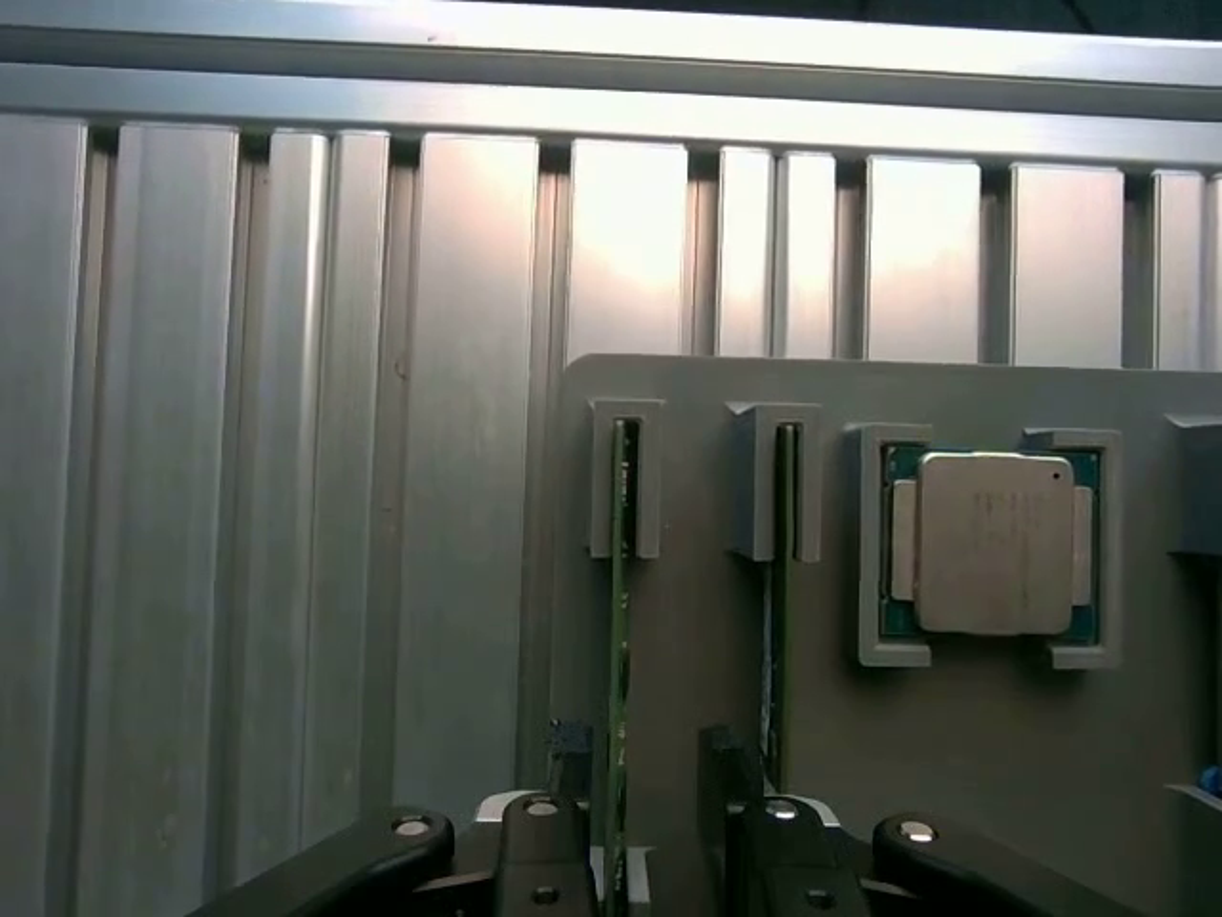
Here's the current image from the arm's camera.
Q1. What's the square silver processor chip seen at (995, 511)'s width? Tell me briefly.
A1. About 3.8cm, judging by the image.

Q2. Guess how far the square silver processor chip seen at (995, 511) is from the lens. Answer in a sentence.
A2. I'd say 17.7cm.

